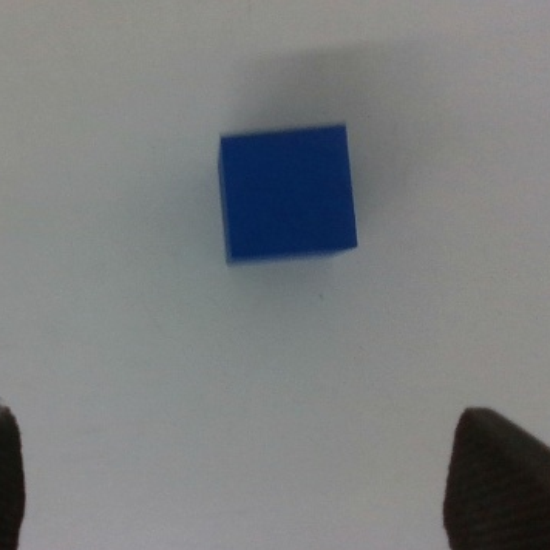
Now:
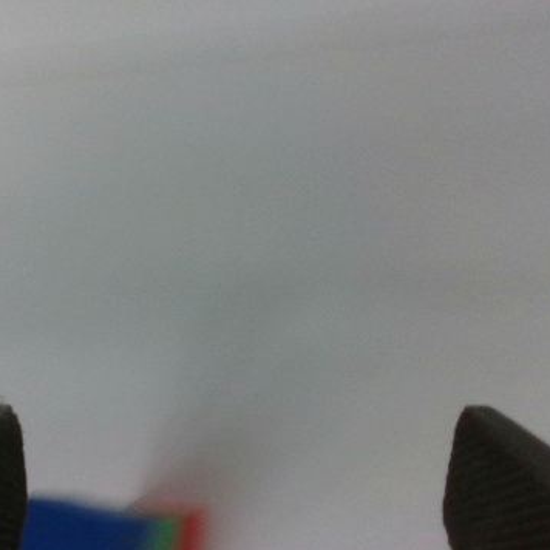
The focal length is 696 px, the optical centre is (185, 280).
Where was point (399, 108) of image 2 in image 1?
out of view
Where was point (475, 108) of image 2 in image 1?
out of view
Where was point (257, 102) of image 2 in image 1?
out of view
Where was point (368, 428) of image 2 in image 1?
out of view
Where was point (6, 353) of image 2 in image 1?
out of view
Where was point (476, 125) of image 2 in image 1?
out of view
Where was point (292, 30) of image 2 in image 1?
out of view
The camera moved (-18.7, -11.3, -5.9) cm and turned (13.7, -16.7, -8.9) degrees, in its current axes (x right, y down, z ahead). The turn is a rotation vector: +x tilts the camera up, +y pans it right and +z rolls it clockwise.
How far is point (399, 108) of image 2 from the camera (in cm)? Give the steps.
Same point in image 1: out of view, so can't triangulate
Depth ≈ 49.0 cm
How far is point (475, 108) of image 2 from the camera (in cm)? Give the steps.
Same point in image 1: out of view, so can't triangulate
Depth ≈ 47.5 cm
